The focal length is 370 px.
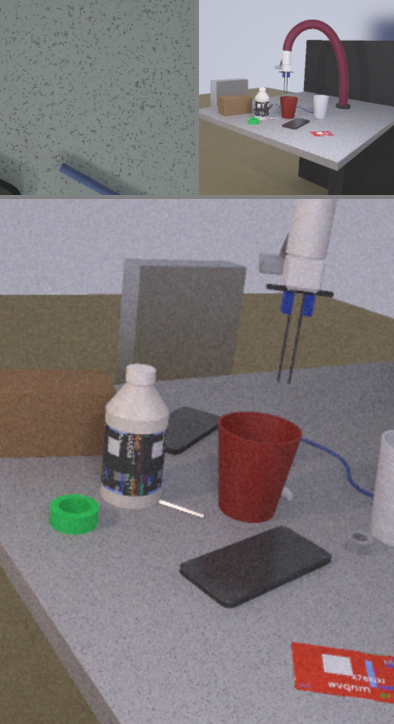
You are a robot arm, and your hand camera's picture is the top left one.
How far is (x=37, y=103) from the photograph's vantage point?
8.35 inches

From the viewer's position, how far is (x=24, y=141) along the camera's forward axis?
211 millimetres

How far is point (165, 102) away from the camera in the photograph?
0.686 feet

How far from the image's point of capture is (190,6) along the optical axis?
0.693 feet
